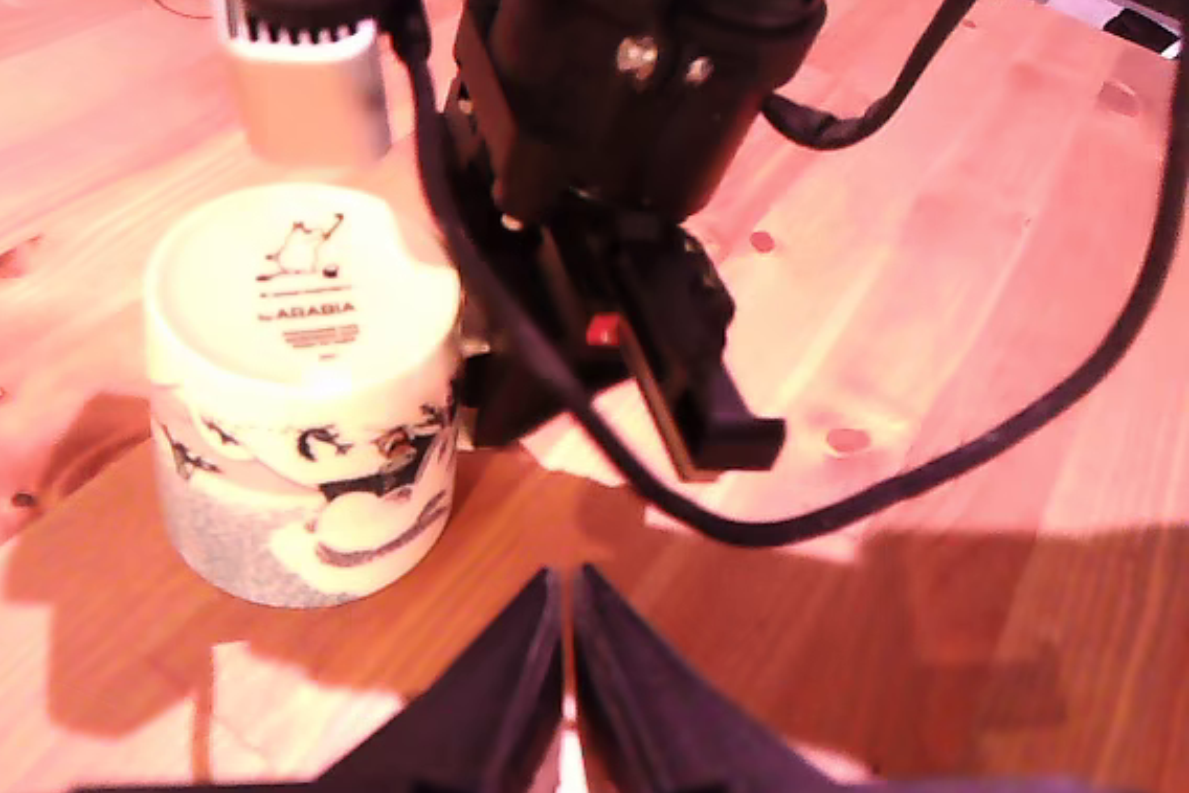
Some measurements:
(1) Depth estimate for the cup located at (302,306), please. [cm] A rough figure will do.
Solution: around 21 centimeters
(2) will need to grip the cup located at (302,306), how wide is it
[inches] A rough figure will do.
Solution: around 3 inches
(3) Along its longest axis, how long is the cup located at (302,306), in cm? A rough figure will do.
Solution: around 11 centimeters
